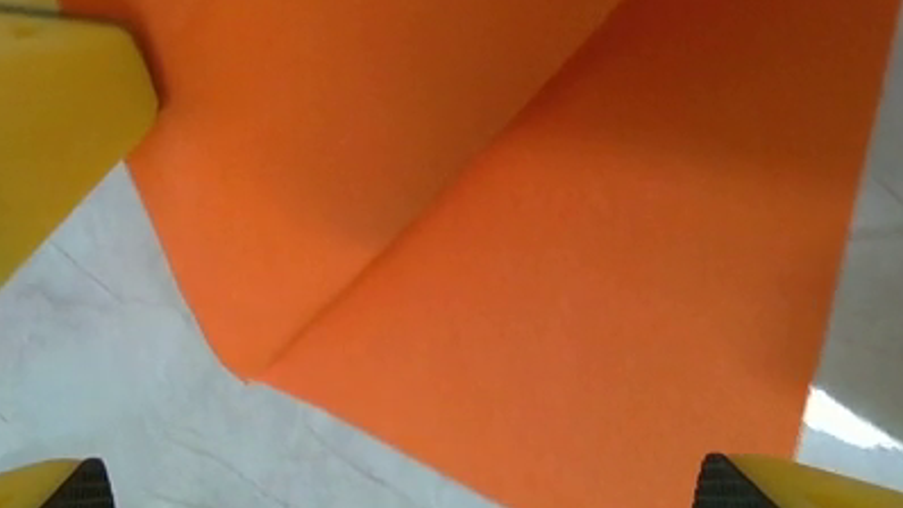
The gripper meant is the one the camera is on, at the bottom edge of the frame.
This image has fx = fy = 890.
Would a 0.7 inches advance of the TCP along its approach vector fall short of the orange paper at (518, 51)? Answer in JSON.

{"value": true}

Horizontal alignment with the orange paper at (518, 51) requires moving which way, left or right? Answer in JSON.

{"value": "right"}

